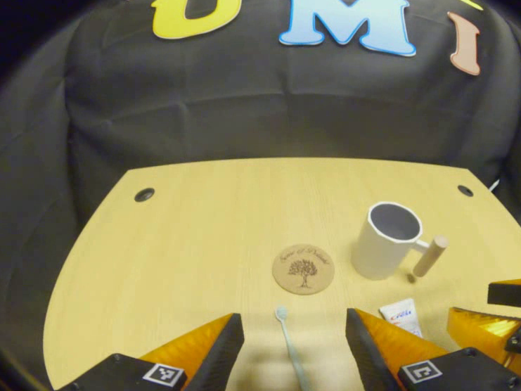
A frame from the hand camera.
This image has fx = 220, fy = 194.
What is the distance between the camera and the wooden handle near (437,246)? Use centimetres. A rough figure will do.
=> 25 cm
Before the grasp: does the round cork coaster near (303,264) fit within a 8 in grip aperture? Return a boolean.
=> true
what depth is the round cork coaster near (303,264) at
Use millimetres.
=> 338 mm
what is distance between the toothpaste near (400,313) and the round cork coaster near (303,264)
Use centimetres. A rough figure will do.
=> 17 cm
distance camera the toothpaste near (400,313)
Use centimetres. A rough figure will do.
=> 27 cm
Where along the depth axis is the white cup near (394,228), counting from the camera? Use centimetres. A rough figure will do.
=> 33 cm
